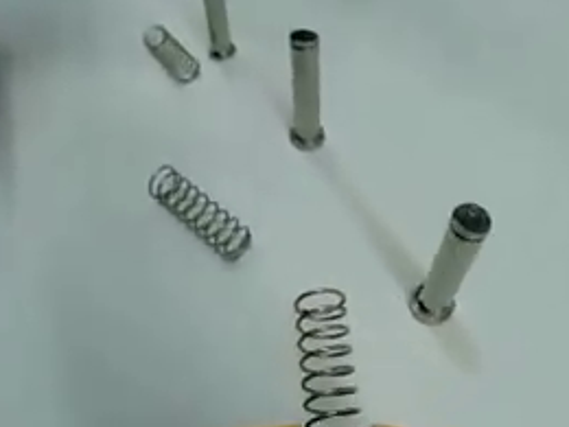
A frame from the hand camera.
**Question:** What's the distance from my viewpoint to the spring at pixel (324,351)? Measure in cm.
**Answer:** 15.9 cm

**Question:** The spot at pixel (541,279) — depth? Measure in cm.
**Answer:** 16.8 cm

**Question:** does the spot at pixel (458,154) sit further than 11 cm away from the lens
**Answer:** Yes

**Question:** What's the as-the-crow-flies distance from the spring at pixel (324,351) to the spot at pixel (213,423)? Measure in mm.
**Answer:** 47 mm

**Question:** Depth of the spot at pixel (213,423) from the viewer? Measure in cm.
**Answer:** 14.7 cm

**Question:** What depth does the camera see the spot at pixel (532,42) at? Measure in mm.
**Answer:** 270 mm

